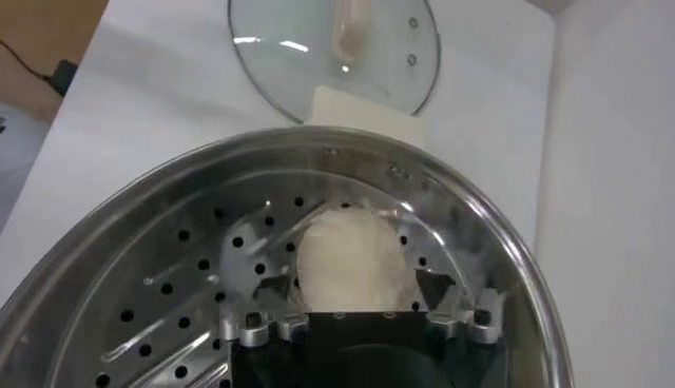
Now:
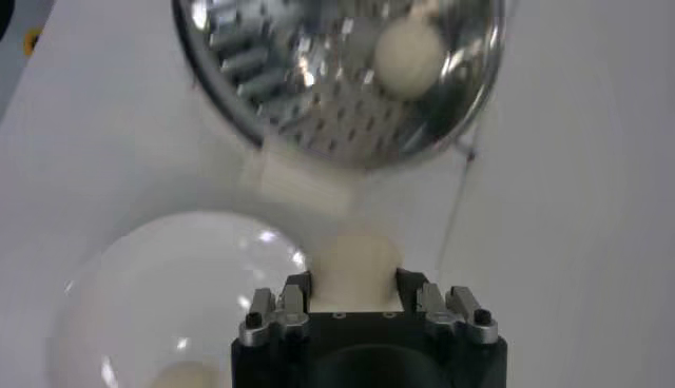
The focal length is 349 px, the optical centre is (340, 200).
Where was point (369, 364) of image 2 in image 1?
on the gripper
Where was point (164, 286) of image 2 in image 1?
out of view
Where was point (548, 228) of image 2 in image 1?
out of view
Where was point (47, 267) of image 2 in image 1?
out of view
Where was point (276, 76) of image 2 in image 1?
out of view
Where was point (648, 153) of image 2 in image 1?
out of view
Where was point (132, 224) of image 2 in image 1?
out of view
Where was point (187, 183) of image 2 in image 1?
out of view
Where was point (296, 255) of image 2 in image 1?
out of view
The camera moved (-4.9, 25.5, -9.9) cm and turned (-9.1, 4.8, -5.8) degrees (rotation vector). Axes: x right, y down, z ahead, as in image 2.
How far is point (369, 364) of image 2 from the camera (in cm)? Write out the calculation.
Match in image 1: it moves with the camera, so can't triangulate
Depth by eye ~ 13.2 cm
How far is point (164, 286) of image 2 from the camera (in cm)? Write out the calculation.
Match in image 1: out of view, so can't triangulate
Depth by eye ~ 41.2 cm
